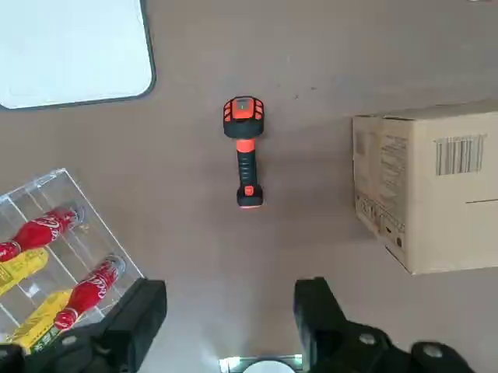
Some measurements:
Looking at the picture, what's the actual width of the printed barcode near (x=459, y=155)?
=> About 5.3 cm, judging by the image.
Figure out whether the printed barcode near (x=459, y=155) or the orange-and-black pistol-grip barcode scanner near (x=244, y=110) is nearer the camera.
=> The closer one is the printed barcode.
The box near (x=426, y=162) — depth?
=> Looks like 35.4 cm.
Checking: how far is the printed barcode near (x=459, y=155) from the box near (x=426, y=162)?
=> Close to 3.9 cm.
